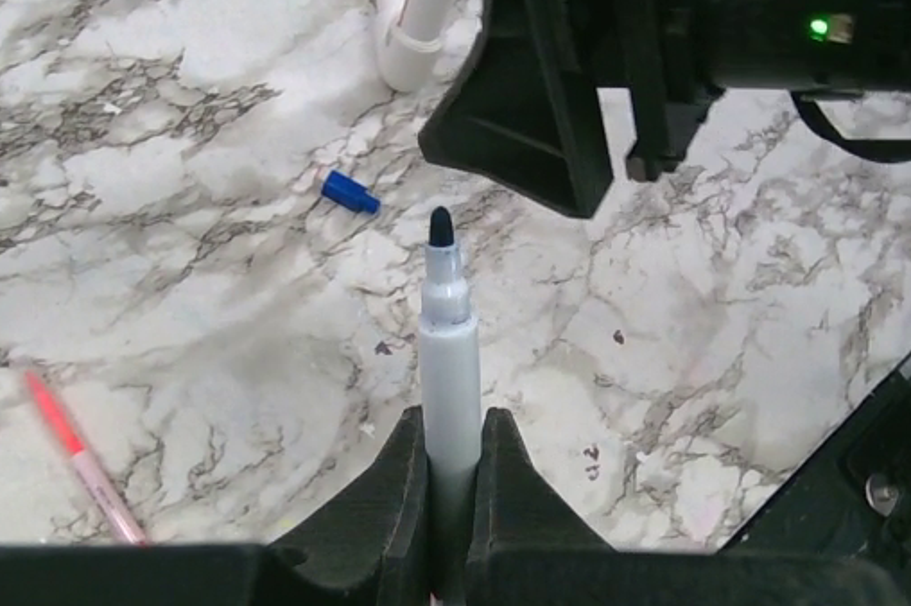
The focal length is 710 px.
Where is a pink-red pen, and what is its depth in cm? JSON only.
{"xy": [124, 528], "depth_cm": 31.2}
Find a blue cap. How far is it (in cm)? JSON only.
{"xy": [343, 190], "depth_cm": 40.2}
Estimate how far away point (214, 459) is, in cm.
33.9
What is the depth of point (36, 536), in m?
0.302
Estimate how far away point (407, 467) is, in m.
0.108
